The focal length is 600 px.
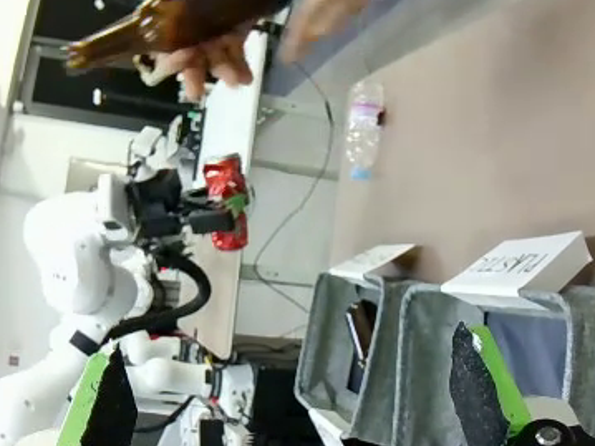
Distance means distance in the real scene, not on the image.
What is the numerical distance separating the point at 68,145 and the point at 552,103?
18.635 ft

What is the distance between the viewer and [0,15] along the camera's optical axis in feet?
16.652

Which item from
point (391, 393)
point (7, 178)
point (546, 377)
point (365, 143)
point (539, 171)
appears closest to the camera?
point (546, 377)

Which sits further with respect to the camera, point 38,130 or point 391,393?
point 38,130

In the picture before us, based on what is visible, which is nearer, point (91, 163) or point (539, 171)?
point (539, 171)

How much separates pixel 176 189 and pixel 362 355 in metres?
0.381

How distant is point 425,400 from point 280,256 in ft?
8.702

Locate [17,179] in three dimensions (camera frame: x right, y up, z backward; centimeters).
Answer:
(-268.1, 40.8, -537.3)

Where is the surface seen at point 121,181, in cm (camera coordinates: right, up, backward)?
(-23.4, 5.5, -78.4)

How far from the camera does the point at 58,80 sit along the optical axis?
5.686 m

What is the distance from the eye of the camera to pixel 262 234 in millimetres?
3378

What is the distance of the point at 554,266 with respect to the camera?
0.511m

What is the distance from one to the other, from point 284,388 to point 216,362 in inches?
9.92

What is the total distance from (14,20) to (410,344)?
5.711 m

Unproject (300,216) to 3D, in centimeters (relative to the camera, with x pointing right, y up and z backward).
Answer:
(1.9, 3.7, -337.9)

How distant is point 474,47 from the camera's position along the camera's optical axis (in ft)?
2.571

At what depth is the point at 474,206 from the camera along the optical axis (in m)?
0.750

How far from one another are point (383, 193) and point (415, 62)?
223mm

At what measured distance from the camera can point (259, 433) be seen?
206.3 cm

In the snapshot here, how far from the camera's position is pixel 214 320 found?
208.8cm

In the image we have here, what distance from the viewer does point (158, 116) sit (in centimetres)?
597.8

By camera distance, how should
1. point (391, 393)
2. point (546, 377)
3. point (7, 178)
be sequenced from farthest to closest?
1. point (7, 178)
2. point (391, 393)
3. point (546, 377)
